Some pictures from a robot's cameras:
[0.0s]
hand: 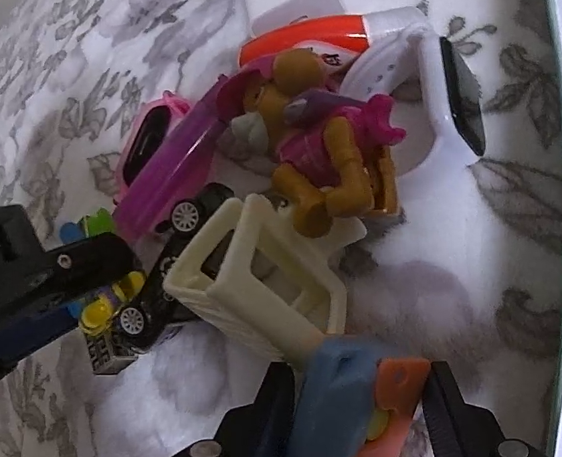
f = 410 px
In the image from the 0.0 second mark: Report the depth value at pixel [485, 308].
11.2 cm
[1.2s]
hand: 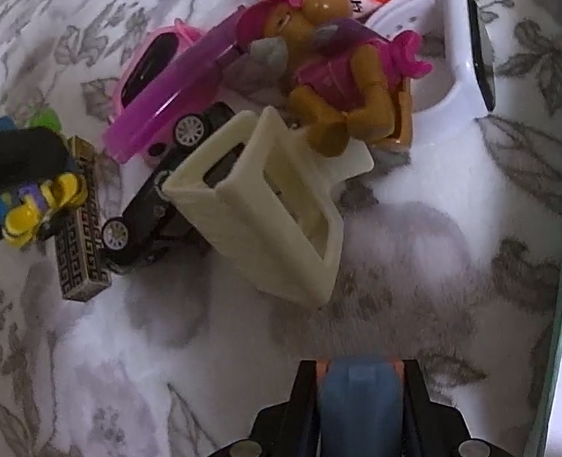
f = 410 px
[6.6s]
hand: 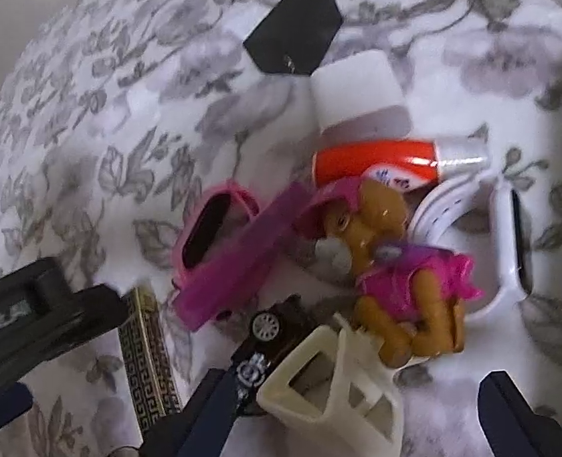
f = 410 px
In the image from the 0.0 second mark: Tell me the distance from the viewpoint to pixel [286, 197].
11.8 cm
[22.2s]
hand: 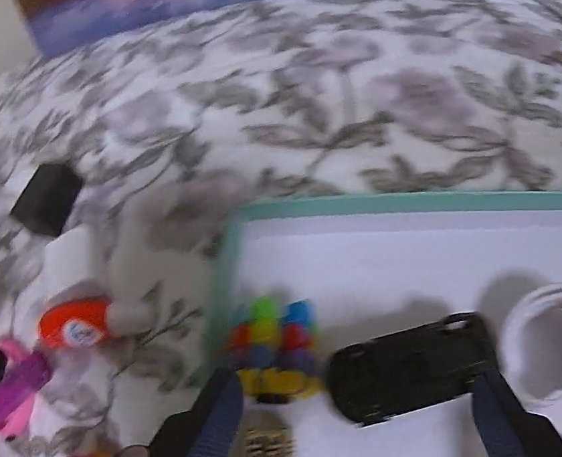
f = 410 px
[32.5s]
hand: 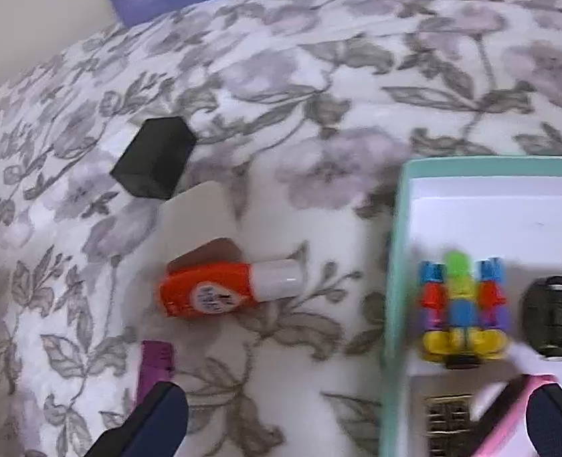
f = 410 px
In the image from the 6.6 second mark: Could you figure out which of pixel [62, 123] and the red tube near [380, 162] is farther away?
pixel [62, 123]
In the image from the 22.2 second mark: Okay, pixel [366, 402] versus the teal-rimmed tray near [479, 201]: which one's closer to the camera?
pixel [366, 402]
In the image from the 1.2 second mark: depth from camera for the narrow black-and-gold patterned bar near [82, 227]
16.6 cm
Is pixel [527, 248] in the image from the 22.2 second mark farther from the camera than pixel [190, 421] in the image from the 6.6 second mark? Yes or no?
yes
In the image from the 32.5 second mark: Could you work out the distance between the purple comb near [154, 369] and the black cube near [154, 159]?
12.7 cm
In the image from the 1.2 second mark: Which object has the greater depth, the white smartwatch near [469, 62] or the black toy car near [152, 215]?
the black toy car
